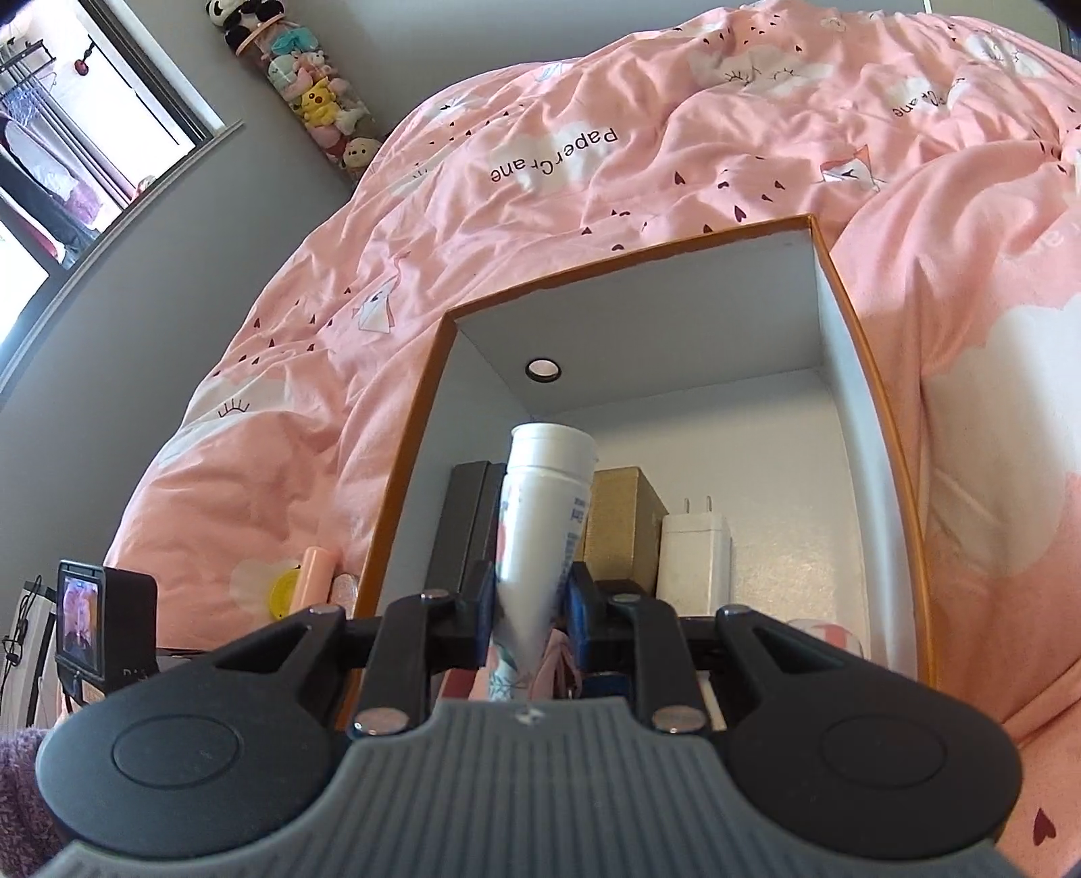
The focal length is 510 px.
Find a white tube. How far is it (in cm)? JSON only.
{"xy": [544, 513], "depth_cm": 12.3}
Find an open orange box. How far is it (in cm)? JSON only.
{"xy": [405, 486], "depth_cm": 24.1}
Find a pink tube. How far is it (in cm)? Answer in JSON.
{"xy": [317, 574], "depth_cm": 36.3}
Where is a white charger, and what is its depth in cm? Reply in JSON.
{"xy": [696, 560], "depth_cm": 23.5}
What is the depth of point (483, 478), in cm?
26.6
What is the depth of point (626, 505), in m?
0.240
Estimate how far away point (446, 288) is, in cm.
47.9
